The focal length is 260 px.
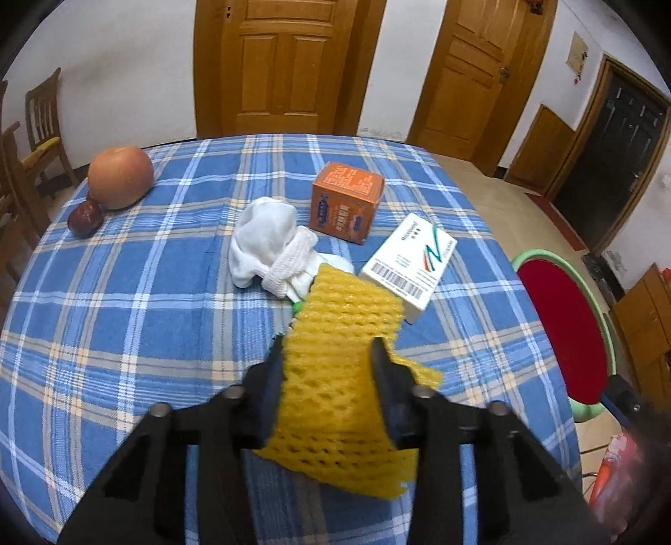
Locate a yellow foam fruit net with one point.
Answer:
(336,377)

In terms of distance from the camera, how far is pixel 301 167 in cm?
26.9

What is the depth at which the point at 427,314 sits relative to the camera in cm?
17.5

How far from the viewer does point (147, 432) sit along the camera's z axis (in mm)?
50

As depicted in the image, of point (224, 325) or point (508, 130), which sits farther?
point (508, 130)

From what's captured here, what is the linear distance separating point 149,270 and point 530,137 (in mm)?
2617

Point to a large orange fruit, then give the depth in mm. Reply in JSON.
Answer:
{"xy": [120, 177], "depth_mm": 168}

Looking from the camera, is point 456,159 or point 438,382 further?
point 456,159

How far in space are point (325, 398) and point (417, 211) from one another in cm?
20.6

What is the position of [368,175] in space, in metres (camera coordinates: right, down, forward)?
(0.028, -0.082, 0.194)

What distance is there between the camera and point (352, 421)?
10.2cm

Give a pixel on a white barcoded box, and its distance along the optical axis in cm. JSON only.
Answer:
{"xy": [409, 260], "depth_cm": 17.7}

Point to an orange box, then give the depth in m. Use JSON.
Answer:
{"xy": [346, 201], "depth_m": 0.179}

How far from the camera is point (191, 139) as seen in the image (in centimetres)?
121.8

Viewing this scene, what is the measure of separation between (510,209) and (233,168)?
1984 mm

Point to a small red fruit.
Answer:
[85, 218]

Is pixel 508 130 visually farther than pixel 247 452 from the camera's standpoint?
Yes

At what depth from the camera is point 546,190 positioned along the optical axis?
77.72 inches

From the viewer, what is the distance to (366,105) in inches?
50.62

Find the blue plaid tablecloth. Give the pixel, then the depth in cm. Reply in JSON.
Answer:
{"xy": [126, 315], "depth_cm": 13.6}

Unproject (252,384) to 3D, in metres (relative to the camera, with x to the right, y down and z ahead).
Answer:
(-0.028, 0.038, 0.083)

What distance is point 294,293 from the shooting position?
158 mm

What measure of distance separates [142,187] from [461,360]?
1.051 feet
